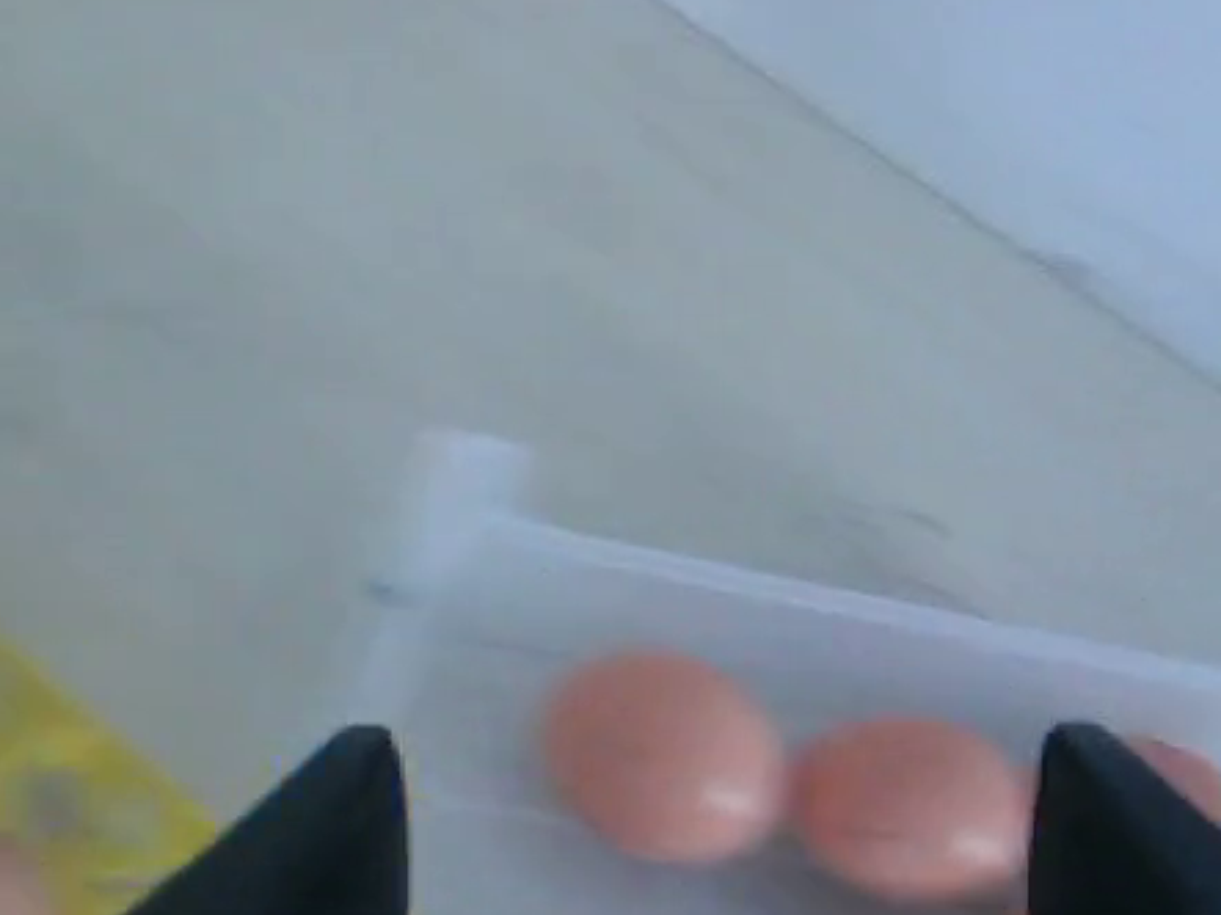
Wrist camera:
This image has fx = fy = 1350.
the brown egg located at 668,759 - width (metres):
0.05
